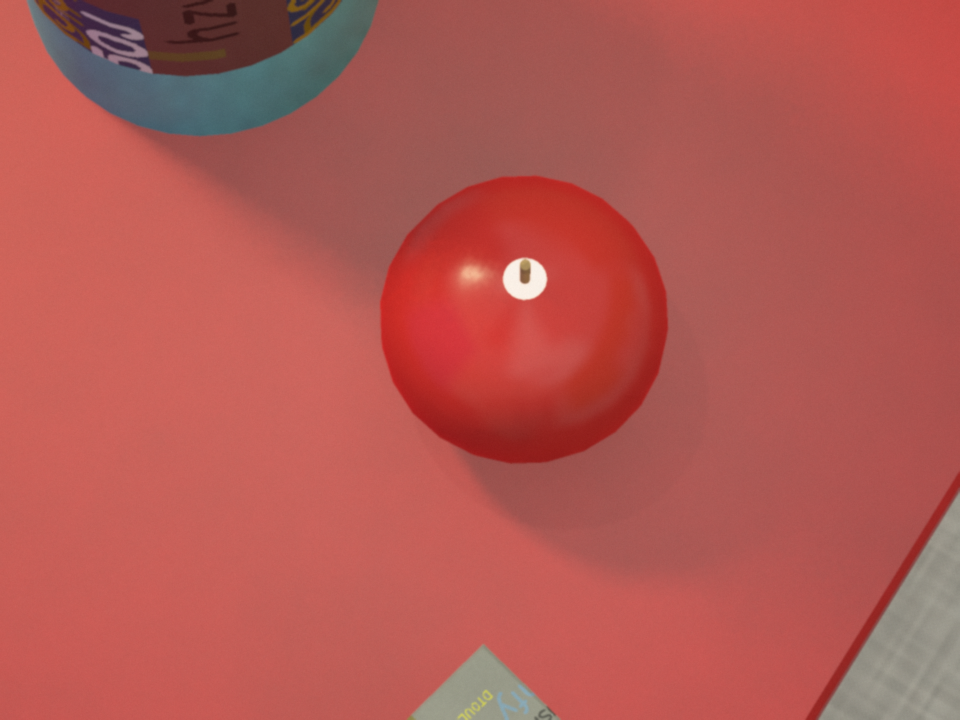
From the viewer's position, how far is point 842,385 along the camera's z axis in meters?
0.82

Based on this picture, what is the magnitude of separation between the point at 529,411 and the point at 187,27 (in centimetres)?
11.5

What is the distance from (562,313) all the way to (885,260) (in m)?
0.10

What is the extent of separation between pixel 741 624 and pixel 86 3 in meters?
0.21

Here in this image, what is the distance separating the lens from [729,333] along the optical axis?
0.83 metres

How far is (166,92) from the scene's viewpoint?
0.82 metres

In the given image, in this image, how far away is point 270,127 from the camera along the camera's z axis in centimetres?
84.3

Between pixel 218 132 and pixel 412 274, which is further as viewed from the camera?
pixel 218 132

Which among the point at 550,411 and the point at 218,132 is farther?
the point at 218,132

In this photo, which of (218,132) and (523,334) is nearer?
(523,334)

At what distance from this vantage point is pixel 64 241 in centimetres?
83.5

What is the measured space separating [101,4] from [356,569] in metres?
0.14

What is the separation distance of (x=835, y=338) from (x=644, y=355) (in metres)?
0.07

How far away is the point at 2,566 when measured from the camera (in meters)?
0.81

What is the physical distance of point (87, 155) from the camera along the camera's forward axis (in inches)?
33.13

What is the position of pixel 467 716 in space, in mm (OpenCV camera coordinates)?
(-3, 75, 730)

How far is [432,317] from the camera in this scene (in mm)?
772

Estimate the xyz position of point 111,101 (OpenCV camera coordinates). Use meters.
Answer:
(-0.089, -0.062, 0.835)

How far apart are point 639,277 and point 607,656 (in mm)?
92

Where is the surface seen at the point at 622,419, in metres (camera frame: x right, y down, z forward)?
(0.032, 0.014, 0.788)

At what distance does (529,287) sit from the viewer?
30.20 inches
